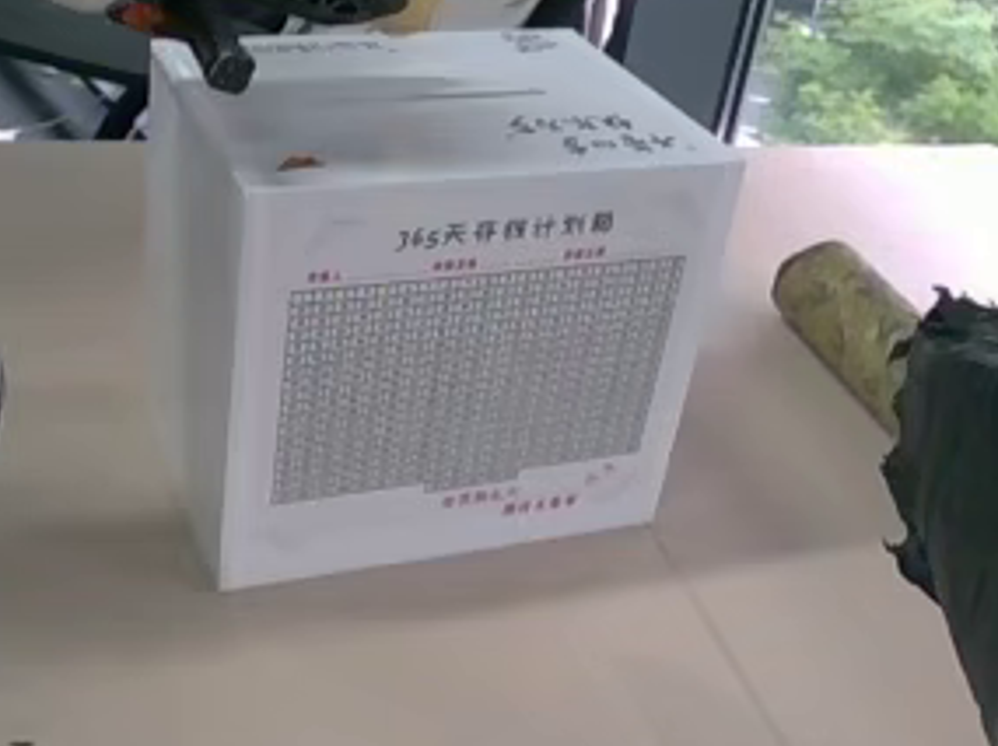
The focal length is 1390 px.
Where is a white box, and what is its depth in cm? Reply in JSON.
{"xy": [439, 250], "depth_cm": 40.6}
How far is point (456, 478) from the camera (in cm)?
43.6
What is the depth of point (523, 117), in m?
0.446
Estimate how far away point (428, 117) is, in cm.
44.0
